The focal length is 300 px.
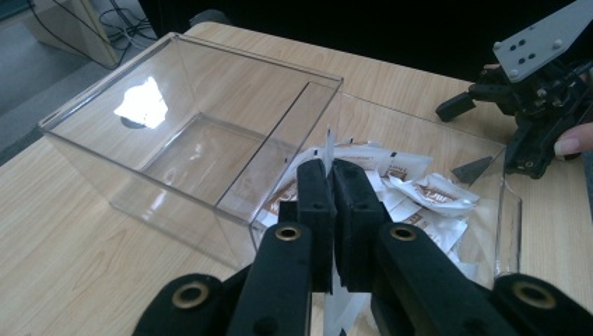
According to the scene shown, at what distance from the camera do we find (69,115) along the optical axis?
0.230 metres

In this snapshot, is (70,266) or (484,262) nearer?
(484,262)

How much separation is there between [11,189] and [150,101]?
181 millimetres

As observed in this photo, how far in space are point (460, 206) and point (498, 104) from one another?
19.5cm

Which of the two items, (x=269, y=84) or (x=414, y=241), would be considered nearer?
(x=414, y=241)

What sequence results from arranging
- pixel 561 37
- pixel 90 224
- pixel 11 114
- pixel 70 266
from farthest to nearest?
1. pixel 11 114
2. pixel 90 224
3. pixel 70 266
4. pixel 561 37

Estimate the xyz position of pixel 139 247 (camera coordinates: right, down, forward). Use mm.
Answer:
(-146, 73, 280)

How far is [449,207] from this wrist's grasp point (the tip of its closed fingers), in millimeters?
144

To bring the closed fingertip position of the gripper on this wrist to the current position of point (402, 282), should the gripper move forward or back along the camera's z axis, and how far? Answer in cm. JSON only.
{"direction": "back", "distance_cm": 5.4}

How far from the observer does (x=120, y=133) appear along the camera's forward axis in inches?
11.62

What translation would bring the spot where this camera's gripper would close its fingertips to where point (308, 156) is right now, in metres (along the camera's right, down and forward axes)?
(0.000, -0.018, 0.148)

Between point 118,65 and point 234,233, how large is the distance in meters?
1.560

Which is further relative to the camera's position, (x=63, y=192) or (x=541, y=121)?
(x=63, y=192)

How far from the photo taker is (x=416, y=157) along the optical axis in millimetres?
254

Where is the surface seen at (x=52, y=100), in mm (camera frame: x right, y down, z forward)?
(-1042, -291, 1284)

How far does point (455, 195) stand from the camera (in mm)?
236

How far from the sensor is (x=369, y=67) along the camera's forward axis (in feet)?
1.472

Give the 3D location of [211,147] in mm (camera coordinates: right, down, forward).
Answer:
(-99, -24, 354)

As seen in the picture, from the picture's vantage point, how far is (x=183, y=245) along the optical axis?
281 mm

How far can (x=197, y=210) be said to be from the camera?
19.7cm

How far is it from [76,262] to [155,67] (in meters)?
0.194

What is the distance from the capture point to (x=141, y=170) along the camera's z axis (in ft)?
1.095

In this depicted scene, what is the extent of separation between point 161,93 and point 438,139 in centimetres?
27.3

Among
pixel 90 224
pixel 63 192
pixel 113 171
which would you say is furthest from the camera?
pixel 63 192

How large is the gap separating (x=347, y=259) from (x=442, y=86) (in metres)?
0.415

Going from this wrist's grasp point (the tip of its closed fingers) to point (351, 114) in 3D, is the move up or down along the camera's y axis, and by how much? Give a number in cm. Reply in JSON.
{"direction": "up", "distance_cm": 5.5}

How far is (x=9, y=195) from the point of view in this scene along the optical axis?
1.042ft
